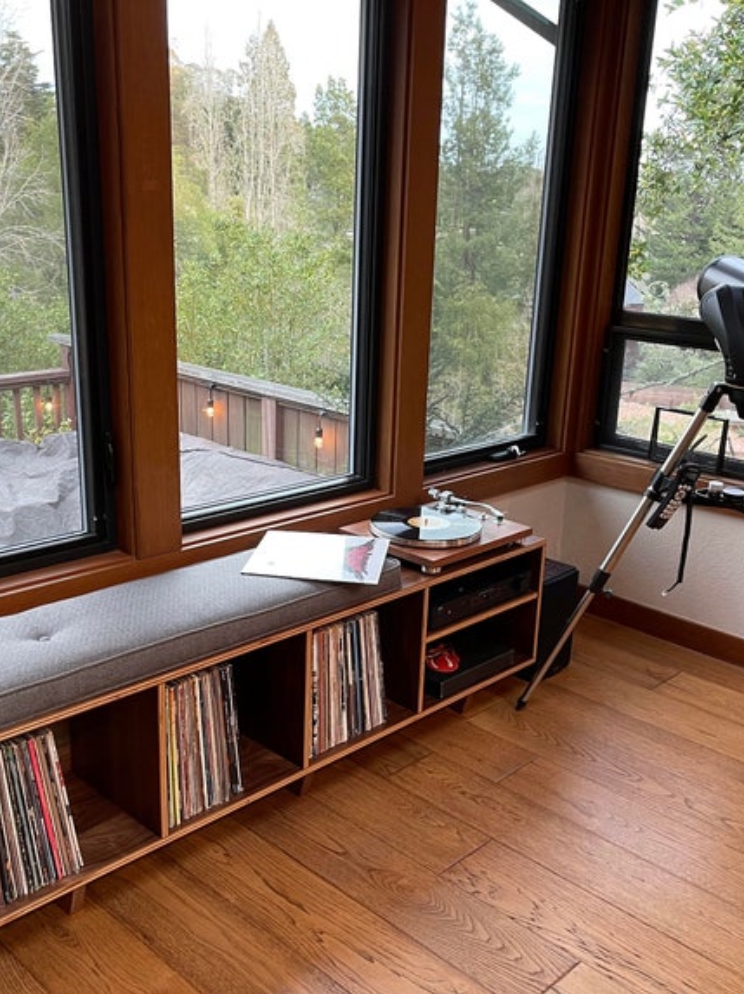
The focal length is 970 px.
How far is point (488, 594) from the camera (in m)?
2.569
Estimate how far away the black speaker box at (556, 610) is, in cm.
287.7
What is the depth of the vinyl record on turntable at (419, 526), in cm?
252.0
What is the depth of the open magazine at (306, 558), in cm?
227.9
